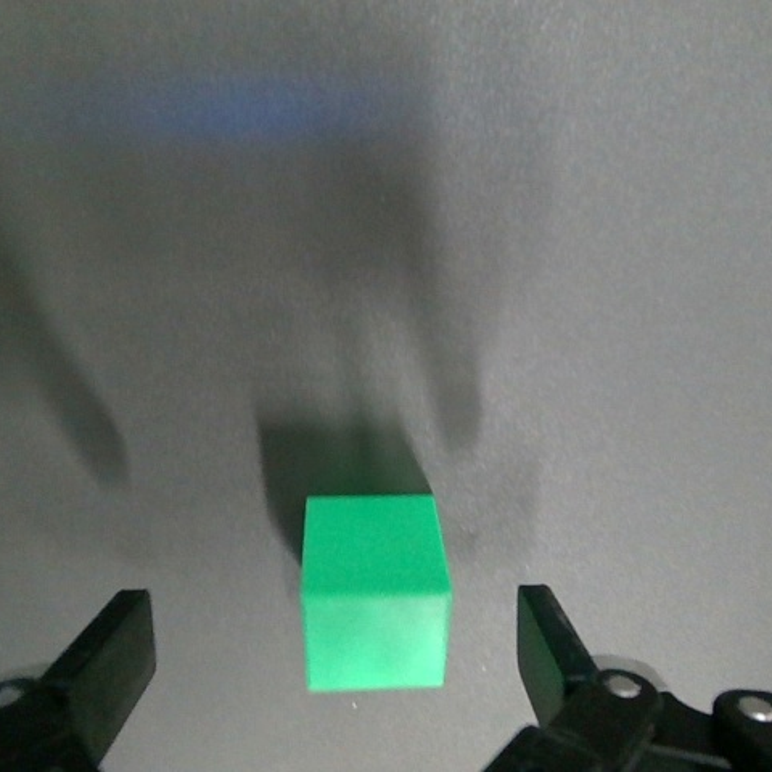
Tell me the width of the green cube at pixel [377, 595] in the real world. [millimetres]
Roughly 34 millimetres
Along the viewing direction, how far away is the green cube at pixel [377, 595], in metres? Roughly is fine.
Roughly 0.14 metres
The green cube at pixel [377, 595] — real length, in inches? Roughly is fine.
Roughly 2 inches
